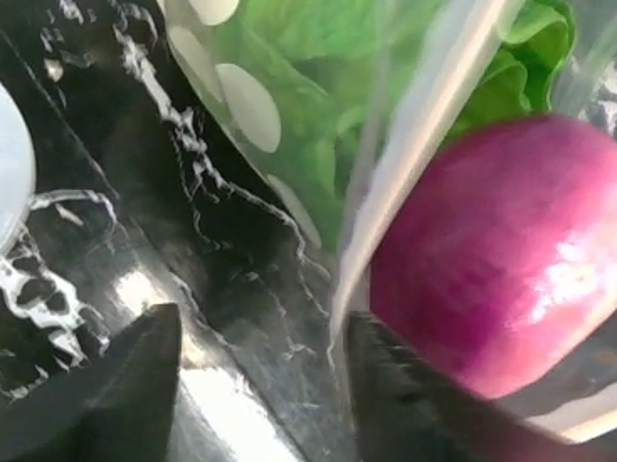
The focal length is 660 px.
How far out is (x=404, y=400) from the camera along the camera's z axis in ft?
0.350

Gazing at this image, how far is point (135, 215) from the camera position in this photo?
0.288 meters

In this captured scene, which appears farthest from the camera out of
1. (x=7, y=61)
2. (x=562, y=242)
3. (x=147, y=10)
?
(x=147, y=10)

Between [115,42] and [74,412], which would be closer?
[74,412]

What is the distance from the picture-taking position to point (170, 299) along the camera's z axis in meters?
0.288

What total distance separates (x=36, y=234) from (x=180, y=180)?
6.7cm

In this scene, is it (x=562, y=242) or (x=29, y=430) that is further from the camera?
(x=562, y=242)

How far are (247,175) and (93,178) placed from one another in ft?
0.232

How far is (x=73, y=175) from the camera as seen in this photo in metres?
0.281

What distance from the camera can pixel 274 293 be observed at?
0.305m

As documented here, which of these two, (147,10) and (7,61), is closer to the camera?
(7,61)

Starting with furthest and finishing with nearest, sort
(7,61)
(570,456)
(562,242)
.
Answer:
(7,61) > (562,242) > (570,456)

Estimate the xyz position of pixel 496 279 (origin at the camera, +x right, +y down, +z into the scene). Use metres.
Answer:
(0.040, 0.010, 0.141)

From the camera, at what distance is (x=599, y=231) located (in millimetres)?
142

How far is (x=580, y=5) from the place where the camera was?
392 mm

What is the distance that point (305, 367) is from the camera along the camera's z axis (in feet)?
1.004

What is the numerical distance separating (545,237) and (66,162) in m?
0.212

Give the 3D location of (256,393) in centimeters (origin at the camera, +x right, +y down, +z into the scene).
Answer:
(-2.4, 7.4, 29.6)

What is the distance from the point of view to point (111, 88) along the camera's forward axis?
11.47 inches

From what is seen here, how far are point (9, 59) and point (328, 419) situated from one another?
216 mm

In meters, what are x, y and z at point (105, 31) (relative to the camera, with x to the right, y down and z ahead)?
(-0.092, -0.091, 0.294)

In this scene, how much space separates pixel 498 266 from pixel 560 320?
0.020 meters

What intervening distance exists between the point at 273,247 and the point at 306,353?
5.2 centimetres
